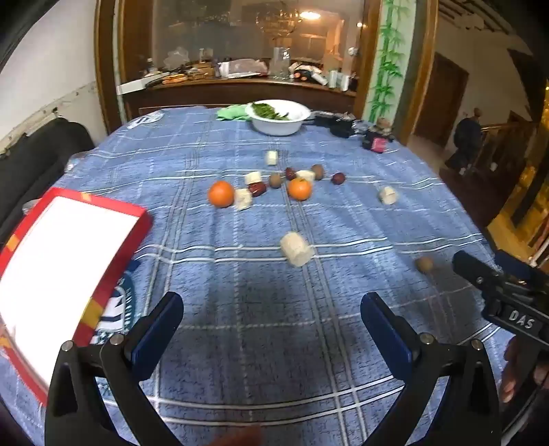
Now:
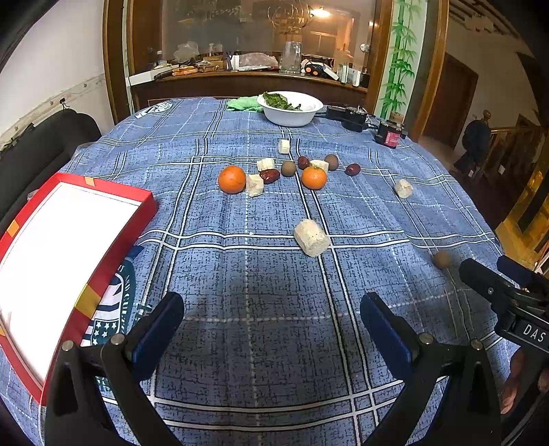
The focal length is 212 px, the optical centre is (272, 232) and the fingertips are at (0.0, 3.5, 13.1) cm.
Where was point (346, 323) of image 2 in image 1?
[329, 328]
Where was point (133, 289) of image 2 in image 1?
[133, 301]
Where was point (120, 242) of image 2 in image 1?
[119, 257]
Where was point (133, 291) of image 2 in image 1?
[134, 303]
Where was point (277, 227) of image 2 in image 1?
[264, 240]
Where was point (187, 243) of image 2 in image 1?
[181, 257]
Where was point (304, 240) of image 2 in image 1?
[289, 252]
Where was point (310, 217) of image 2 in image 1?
[296, 228]
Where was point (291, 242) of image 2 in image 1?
[277, 254]
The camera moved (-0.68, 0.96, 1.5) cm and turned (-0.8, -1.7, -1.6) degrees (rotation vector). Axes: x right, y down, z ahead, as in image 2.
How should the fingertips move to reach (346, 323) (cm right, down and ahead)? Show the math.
Match in image 1: (329, 328)
Lens distortion: too large to triangulate
Depth ≈ 15.0 cm
Right of the camera ≈ 5.9 cm
Down from the camera ≈ 7.2 cm
Offset = (right, down, depth) − fingertips = (5.9, 7.2, 15.0) − (0.0, 3.5, 13.1) = (5.9, 3.7, 1.9) cm
Would the fingertips close on that exact spot? no
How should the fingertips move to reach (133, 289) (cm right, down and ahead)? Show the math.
Match in image 1: (133, 301)
Lens distortion: too large to triangulate
Depth ≈ 14.0 cm
Right of the camera ≈ -11.2 cm
Down from the camera ≈ 4.6 cm
Offset = (right, down, depth) − fingertips = (-11.2, 4.6, 14.0) − (0.0, 3.5, 13.1) = (-11.2, 1.1, 0.9) cm
Would the fingertips close on that exact spot? no
